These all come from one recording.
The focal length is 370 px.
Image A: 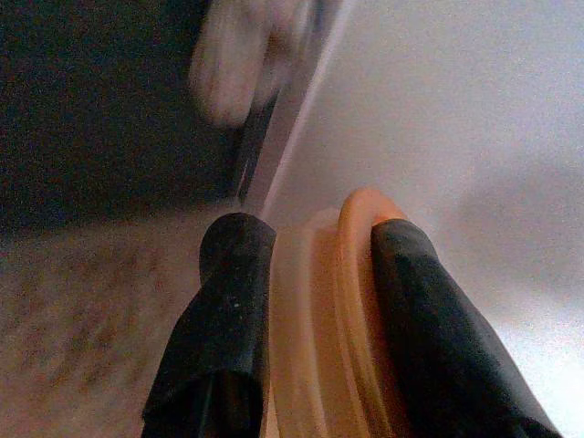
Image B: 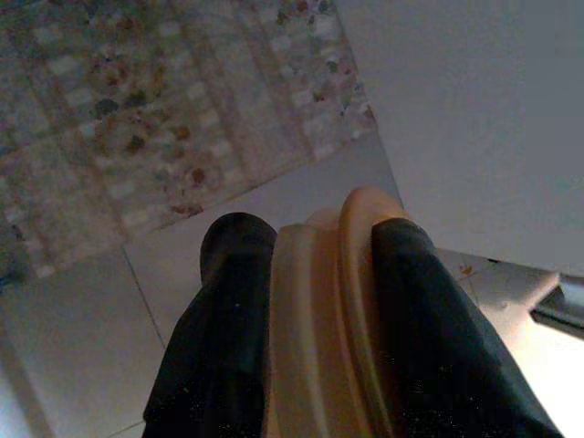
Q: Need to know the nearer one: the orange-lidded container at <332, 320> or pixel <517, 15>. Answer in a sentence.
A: It looks like the orange-lidded container at <332, 320> is nearer.
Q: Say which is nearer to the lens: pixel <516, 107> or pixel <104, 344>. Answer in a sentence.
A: That would be pixel <516, 107>.
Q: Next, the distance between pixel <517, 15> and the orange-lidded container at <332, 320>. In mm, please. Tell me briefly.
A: Somewhere around 392mm.
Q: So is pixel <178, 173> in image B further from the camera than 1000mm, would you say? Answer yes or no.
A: no
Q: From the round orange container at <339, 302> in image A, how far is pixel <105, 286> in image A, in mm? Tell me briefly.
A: Around 884mm.
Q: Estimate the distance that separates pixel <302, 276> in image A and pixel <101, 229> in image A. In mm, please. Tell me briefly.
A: approx 921mm
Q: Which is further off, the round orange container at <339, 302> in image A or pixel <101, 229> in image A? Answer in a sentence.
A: That would be pixel <101, 229> in image A.
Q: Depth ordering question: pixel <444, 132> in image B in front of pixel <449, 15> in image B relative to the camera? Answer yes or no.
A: no
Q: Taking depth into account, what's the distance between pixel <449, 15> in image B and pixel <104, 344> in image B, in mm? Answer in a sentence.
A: I get 705mm.
